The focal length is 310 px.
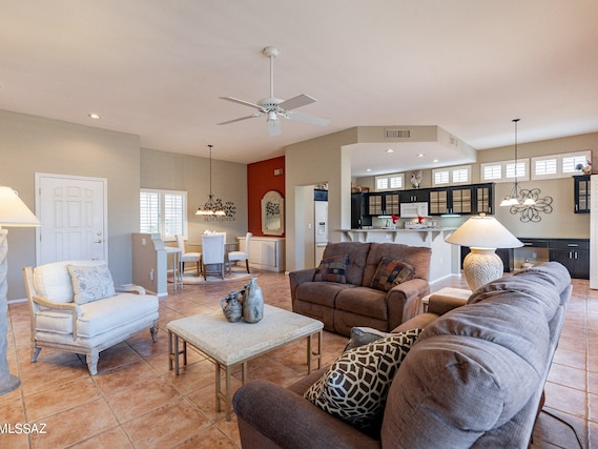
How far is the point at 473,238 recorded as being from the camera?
2437 mm

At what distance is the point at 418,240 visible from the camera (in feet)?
19.7

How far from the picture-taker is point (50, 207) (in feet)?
15.8

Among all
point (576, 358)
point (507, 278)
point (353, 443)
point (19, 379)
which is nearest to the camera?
point (353, 443)

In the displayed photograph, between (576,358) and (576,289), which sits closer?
(576,358)

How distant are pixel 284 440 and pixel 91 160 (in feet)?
18.8

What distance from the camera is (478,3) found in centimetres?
244

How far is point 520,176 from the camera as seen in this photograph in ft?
23.6

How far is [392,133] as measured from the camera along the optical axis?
5483 millimetres

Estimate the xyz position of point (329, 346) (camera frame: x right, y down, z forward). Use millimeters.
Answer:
(294, 1192, 3023)

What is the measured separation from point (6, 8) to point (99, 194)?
3.32 m

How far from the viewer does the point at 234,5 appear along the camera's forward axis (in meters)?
2.39

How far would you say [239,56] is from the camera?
3.09 m

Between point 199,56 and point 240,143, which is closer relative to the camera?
point 199,56

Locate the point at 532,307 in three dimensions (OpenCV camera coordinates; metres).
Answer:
(0.73, 0.26, 0.99)

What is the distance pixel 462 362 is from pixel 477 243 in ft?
6.56

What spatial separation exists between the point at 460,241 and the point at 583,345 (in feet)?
6.37

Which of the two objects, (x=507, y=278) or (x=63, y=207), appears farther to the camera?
(x=63, y=207)

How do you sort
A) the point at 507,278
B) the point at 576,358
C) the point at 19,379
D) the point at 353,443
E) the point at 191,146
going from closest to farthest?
1. the point at 353,443
2. the point at 507,278
3. the point at 19,379
4. the point at 576,358
5. the point at 191,146

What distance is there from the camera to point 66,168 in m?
4.94

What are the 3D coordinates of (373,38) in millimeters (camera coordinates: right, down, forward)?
(683, -1711, 2855)

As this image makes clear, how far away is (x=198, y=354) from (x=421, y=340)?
2.49 m

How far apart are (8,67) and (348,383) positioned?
4552mm
